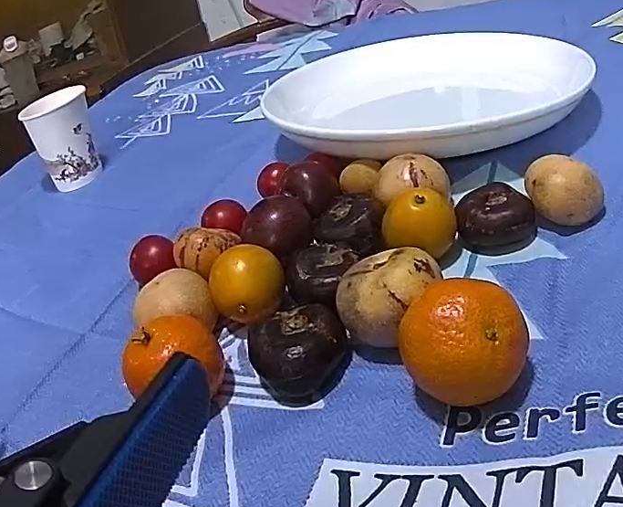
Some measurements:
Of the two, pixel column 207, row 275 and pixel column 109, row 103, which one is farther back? Pixel column 109, row 103.
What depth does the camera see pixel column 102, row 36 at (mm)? 1371 mm.
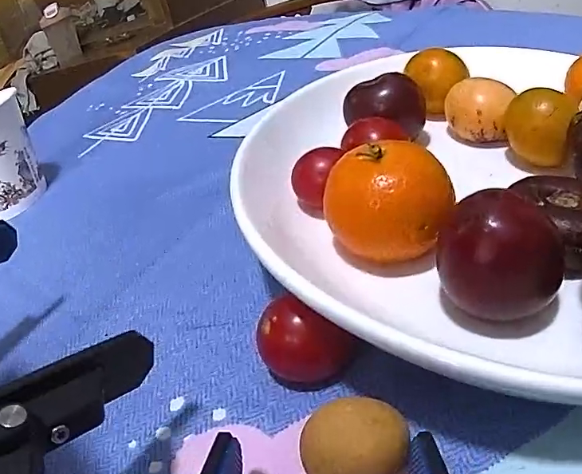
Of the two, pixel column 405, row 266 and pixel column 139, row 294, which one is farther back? Pixel column 139, row 294.
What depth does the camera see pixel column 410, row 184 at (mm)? 154 mm.
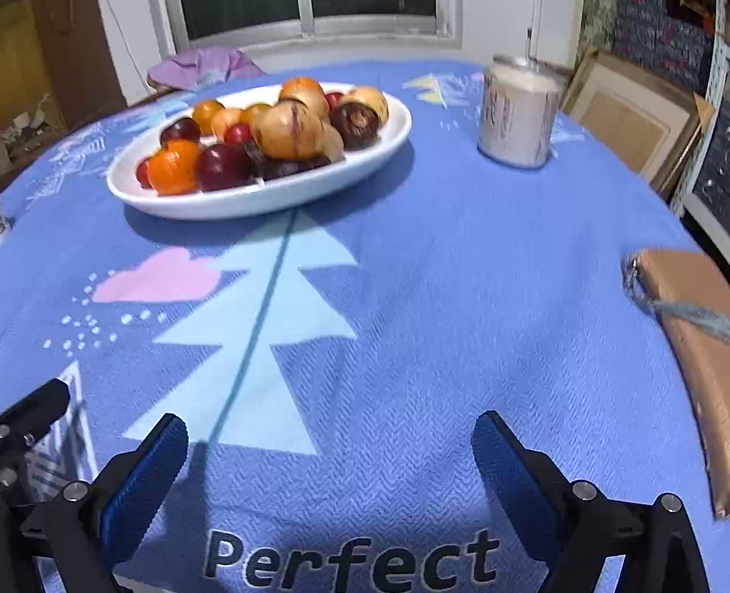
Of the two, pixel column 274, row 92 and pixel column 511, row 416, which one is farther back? Pixel column 274, row 92.
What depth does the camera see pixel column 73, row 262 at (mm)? 206 mm.
